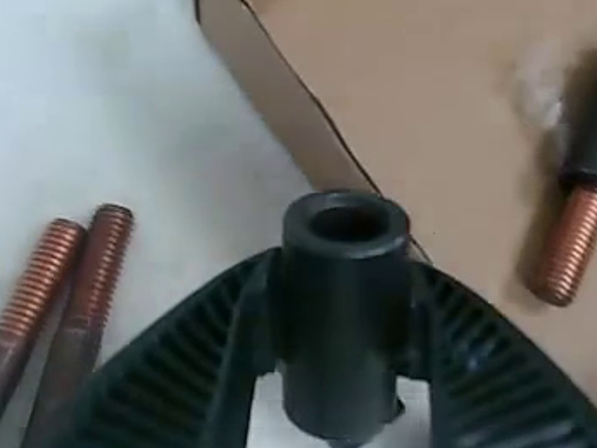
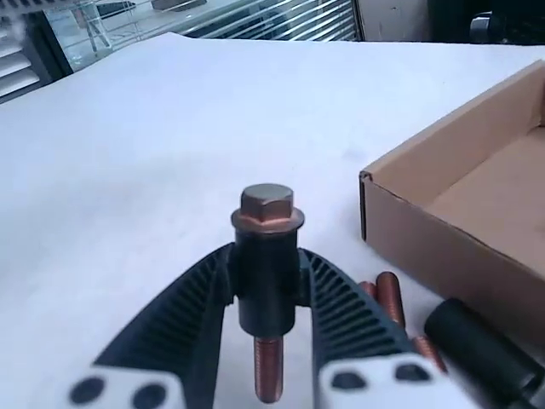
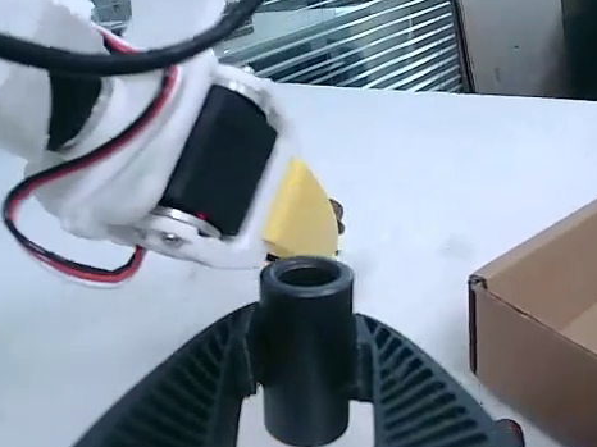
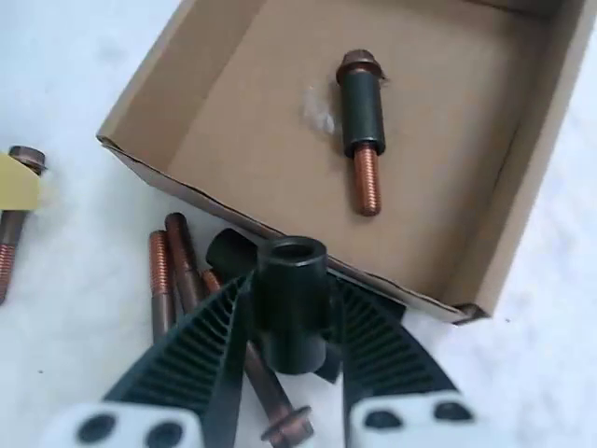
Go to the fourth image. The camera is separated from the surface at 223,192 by 20.6 cm.
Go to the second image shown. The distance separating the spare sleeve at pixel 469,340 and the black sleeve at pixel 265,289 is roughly 9.8 cm.
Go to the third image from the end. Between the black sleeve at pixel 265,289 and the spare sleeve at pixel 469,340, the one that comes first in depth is the black sleeve.
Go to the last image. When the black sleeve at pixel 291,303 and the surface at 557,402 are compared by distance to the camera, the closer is the black sleeve at pixel 291,303.
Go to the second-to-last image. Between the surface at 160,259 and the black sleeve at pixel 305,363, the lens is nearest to the black sleeve at pixel 305,363.
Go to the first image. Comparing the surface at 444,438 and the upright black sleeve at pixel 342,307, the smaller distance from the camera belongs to the surface at 444,438.
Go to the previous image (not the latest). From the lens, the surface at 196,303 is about 27.7 cm away.
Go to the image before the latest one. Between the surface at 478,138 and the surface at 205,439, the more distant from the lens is the surface at 478,138.
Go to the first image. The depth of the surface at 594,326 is 20.9 cm.
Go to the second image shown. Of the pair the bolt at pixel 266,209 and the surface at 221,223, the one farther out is the surface at 221,223.
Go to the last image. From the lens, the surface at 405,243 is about 19.1 cm away.
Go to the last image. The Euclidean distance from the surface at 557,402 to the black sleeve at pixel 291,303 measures 12.2 cm.
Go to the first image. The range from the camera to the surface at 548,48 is 22.9 cm.
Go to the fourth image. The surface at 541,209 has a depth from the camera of 18.2 cm.
